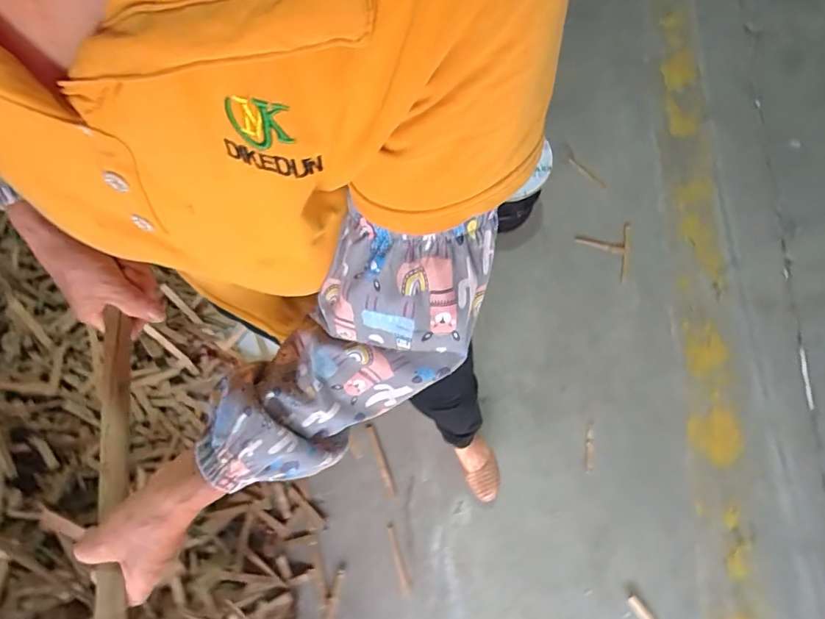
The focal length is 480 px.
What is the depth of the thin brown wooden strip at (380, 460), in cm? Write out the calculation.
Endpoints: (369, 424), (393, 496)
Actual span ~ 19.4 cm
Span in the image = sqrt((393 - 369)**2 + (496 - 424)**2) = 76 px
Distance = focal length * actual span / span in the image = 480 * 19.4 / 76 = 122.5 cm
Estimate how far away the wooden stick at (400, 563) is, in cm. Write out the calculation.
Endpoints: (389, 522), (408, 595)
Actual span ~ 17.9 cm
Span in the image = sqrt((408 - 389)**2 + (595 - 522)**2) = 75 px
Distance = focal length * actual span / span in the image = 480 * 17.9 / 75 = 114.6 cm
